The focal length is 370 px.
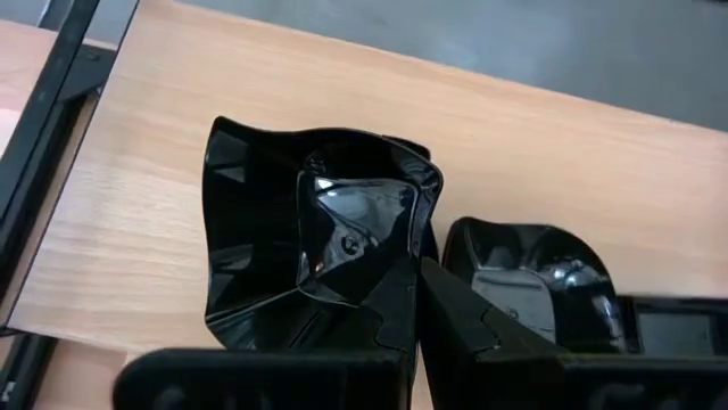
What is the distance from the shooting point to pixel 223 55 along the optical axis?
0.214m

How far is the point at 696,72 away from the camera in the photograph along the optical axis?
1448mm

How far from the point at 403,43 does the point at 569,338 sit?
1.384 meters

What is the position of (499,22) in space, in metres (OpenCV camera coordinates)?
(0.519, -0.733, 1.430)

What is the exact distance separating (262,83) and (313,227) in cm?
12.9

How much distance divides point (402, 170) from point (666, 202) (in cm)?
19.8

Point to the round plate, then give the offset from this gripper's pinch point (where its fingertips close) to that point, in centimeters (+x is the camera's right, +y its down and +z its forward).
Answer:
(523,279), offset (6.5, 1.4, 6.7)

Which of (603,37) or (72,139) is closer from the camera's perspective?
(72,139)

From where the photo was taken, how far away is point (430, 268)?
0.095m

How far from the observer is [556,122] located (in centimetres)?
22.2

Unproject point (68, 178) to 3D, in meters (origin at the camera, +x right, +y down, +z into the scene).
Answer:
(-0.159, -0.017, 0.193)

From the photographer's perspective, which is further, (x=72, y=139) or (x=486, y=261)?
(x=72, y=139)

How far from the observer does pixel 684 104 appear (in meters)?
1.410

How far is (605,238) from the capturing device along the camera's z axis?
0.211 meters

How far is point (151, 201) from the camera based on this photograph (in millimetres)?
195

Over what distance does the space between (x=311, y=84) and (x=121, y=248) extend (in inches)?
5.33

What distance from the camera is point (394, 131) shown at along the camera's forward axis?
21.3 cm

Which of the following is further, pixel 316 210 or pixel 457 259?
pixel 457 259
